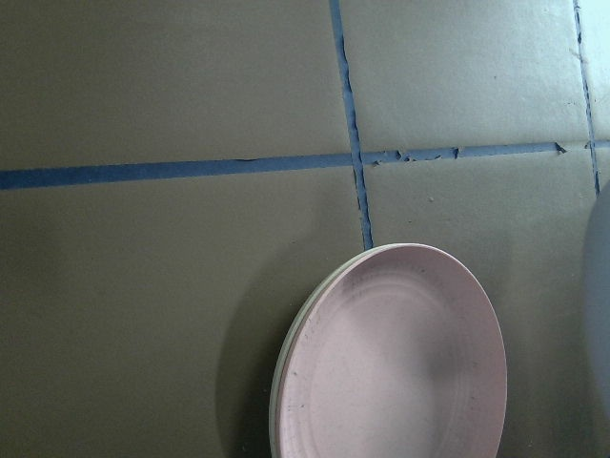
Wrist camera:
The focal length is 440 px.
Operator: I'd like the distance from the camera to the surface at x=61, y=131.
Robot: Roughly 25 centimetres
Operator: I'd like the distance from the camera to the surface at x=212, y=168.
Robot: Roughly 29 centimetres
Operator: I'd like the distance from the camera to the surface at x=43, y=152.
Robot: Roughly 24 centimetres
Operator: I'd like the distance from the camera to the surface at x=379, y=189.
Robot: Roughly 37 centimetres
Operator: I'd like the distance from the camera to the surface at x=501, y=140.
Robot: Roughly 46 centimetres
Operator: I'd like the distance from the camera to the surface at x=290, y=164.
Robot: Roughly 32 centimetres
